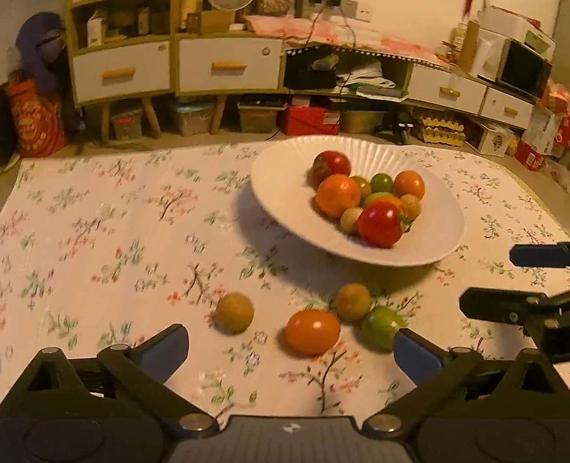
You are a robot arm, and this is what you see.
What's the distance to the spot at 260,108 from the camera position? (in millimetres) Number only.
1154
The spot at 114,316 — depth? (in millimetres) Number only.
205
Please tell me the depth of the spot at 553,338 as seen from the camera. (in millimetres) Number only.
95
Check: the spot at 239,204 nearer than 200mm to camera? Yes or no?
No.
